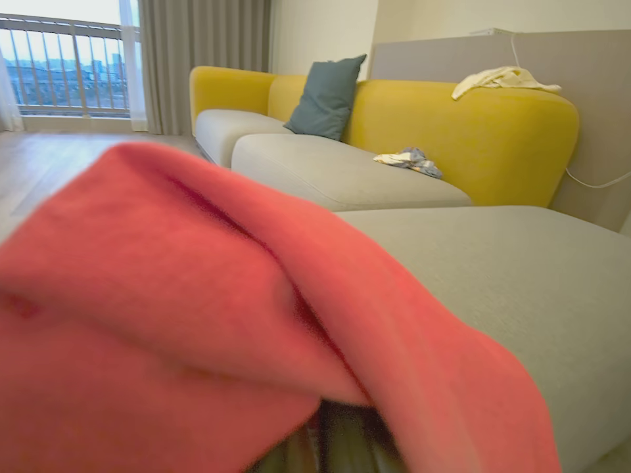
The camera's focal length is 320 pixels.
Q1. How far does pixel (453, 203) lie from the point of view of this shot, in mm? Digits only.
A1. 1032

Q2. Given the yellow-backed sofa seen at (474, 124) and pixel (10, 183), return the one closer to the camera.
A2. yellow-backed sofa seen at (474, 124)

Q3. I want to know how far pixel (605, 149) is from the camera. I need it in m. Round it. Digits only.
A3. 1.05

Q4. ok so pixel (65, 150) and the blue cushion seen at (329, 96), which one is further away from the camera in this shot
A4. pixel (65, 150)

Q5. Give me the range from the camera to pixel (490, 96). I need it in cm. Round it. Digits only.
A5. 111

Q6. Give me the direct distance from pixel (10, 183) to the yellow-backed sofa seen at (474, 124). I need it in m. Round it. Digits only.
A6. 2.23

